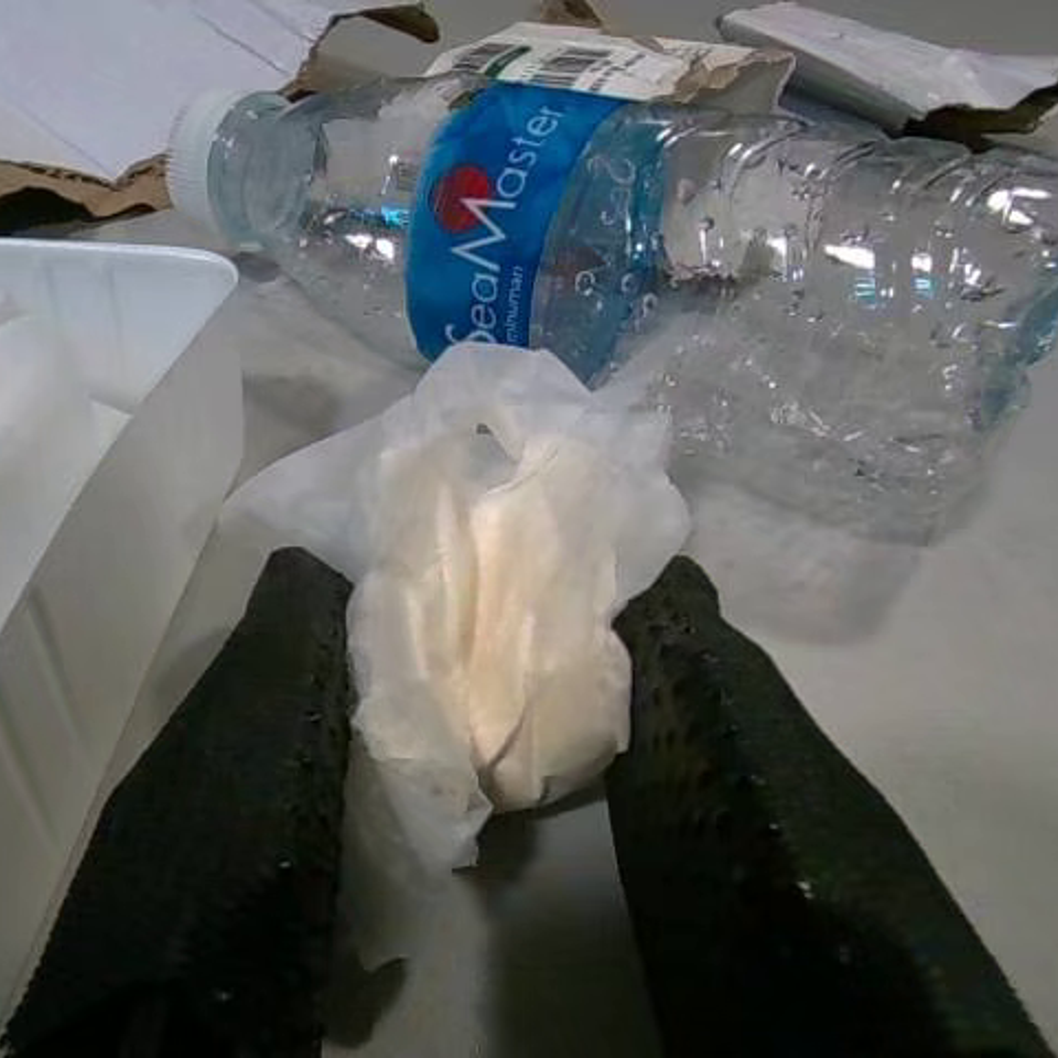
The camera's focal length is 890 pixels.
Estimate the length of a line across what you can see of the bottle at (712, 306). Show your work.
True size ≈ 14.6 cm
Opposite edges: (219, 234), (1041, 354)
Size in pixels = √((1041 - 219)² + (354 - 234)²) = 831 px
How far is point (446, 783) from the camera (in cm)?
7.6
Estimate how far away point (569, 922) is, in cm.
8.0
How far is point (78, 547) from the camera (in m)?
0.084
